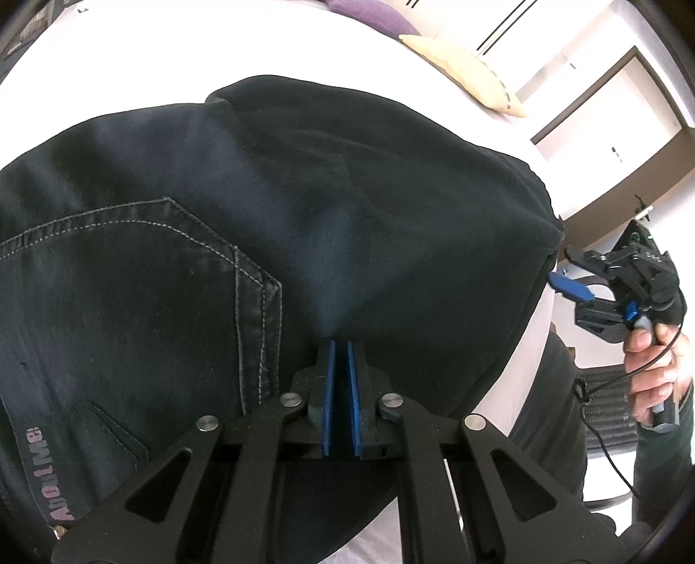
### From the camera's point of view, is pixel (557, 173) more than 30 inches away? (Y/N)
Y

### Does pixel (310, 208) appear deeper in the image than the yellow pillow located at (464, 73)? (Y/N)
N

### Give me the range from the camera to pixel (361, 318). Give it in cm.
13.2 centimeters

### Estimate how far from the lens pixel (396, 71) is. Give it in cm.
42.5 centimeters

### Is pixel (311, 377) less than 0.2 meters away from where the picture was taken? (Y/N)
Y

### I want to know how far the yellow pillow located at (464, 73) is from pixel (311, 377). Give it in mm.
930 millimeters

